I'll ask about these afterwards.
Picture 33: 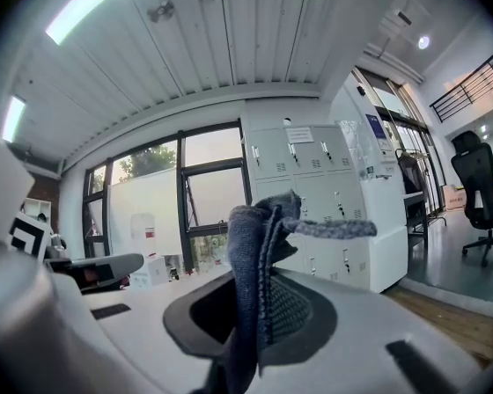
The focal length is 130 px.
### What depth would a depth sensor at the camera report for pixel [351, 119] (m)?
Approximately 1.52 m.

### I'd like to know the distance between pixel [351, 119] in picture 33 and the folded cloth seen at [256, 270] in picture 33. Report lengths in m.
Approximately 2.45 m.

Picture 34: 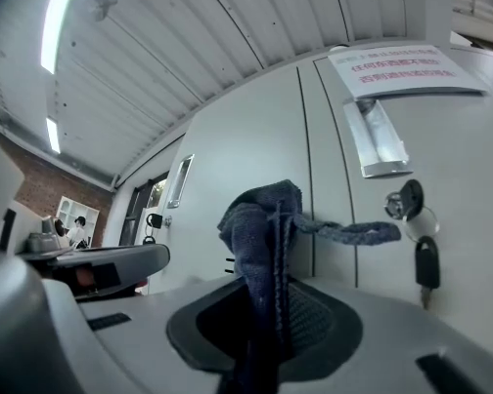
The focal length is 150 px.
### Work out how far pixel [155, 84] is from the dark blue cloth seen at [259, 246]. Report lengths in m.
Approximately 1.88 m.

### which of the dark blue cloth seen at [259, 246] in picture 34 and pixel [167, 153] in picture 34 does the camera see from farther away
Pixel [167, 153] in picture 34.

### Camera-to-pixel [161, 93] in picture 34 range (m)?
Approximately 1.31 m.

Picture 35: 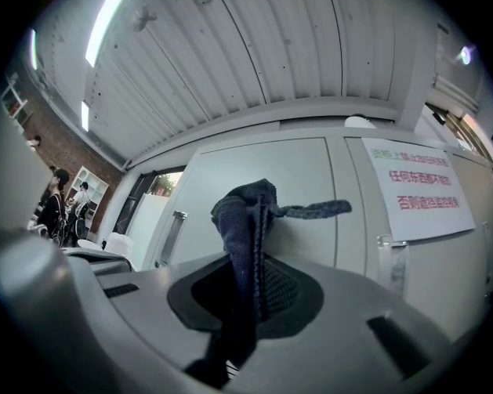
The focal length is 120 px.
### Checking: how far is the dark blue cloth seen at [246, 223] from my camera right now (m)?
Approximately 0.09 m.

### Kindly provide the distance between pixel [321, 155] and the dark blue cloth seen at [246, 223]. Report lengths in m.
Approximately 0.14 m.

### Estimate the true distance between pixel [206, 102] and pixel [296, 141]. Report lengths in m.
Approximately 1.45 m.

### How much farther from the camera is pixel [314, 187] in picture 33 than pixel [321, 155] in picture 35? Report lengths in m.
0.80 m.

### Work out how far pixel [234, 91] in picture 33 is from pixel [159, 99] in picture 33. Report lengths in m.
Approximately 1.09 m.

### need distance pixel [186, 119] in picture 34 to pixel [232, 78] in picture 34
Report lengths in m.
Approximately 0.65 m.

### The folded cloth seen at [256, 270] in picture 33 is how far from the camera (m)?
Approximately 0.08 m.

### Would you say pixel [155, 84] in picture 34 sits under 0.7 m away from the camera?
No.

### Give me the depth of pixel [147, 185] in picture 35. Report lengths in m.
Approximately 2.22 m.

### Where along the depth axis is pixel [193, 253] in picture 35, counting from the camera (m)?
Approximately 0.15 m.

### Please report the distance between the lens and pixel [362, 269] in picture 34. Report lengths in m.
Approximately 0.08 m.

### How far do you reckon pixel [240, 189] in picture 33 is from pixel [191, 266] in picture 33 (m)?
Approximately 1.23 m.

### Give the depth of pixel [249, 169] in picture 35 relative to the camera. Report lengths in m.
Approximately 0.18 m.

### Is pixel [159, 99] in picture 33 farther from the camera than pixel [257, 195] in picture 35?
Yes.

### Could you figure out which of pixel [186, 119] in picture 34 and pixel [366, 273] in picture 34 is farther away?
Pixel [186, 119] in picture 34.

